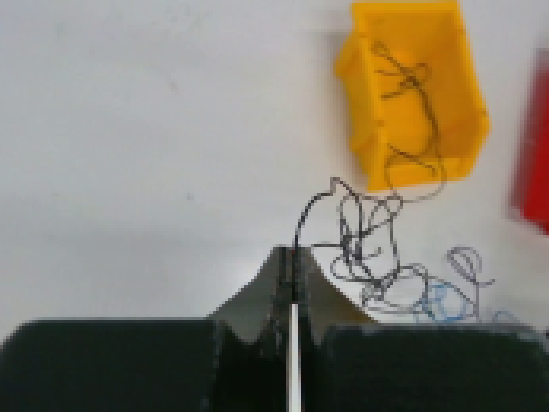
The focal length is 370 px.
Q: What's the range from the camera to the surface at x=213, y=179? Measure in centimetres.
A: Somewhere near 38.6 centimetres.
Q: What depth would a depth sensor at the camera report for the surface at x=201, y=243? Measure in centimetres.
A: Close to 37.4 centimetres.
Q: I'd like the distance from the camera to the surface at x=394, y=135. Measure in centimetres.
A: 41.8 centimetres, roughly.
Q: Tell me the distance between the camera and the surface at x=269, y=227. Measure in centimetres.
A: Close to 38.5 centimetres.
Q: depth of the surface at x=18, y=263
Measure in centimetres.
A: Roughly 35.1 centimetres.
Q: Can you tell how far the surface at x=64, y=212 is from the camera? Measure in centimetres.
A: Maybe 36.3 centimetres.
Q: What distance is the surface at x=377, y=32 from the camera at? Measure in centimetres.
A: Roughly 38.8 centimetres.
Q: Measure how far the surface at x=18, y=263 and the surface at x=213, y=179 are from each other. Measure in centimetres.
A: 19.1 centimetres
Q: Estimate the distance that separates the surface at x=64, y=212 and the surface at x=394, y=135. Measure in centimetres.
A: About 35.1 centimetres, straight-line.
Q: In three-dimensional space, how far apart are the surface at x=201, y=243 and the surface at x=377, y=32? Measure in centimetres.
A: Just about 28.6 centimetres.
